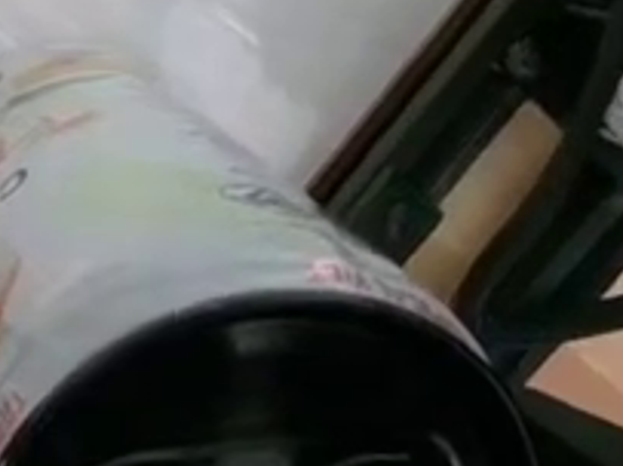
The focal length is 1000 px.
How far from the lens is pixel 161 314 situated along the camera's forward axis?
8.9 centimetres

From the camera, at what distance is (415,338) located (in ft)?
0.320

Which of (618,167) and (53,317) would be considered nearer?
(53,317)

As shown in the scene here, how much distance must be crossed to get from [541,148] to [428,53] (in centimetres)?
3.7

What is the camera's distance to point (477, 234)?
26.2 centimetres

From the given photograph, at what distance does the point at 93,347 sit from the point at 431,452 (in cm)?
3.6

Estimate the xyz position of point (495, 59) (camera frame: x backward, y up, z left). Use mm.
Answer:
(-242, 40, -40)

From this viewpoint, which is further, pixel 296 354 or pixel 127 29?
pixel 127 29

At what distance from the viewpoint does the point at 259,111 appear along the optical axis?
240 millimetres

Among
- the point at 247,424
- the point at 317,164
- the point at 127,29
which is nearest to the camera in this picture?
the point at 247,424

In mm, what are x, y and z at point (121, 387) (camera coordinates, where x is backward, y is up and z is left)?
(-89, -14, 17)

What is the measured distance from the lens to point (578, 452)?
9.7cm

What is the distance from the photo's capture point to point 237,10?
0.755ft

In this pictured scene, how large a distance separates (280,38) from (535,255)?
84 millimetres

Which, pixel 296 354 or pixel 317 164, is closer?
pixel 296 354

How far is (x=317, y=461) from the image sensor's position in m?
0.097

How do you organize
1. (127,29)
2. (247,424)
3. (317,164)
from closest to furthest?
(247,424) < (127,29) < (317,164)

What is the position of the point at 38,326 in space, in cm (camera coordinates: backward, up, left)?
(-9.6, -0.9, 2.7)

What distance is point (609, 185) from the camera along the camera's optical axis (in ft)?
0.855

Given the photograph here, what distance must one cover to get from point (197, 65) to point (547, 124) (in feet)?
0.286

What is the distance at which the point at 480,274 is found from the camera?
0.258 meters

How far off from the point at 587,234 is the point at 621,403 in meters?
0.066
